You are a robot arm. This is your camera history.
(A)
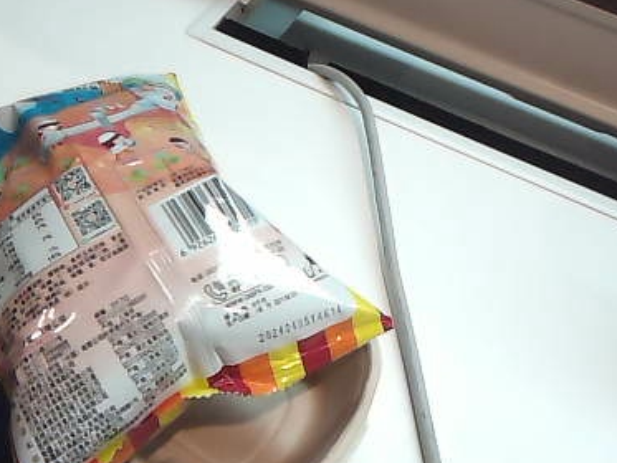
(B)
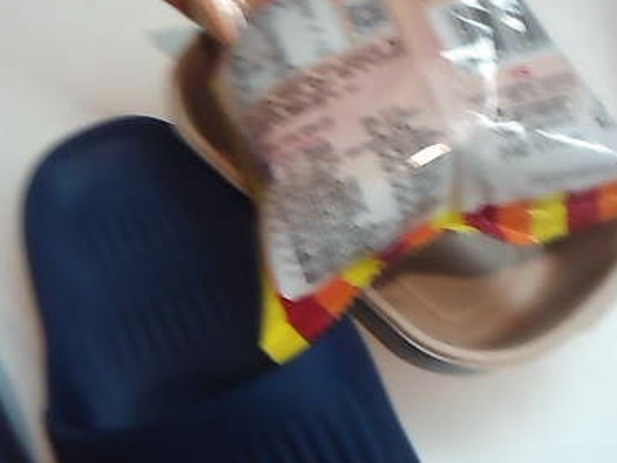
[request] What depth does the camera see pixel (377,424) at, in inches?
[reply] Its depth is about 8.6 inches.
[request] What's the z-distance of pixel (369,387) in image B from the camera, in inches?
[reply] The camera is 8.8 inches from pixel (369,387) in image B.
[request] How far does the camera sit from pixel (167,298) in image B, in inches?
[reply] Roughly 11.1 inches from the viewpoint.
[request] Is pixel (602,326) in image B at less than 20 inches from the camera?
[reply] yes
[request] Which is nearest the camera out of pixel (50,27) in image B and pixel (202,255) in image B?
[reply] Pixel (202,255) in image B is nearer the lens.
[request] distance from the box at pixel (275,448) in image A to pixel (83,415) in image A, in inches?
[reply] That's roughly 4.5 inches.
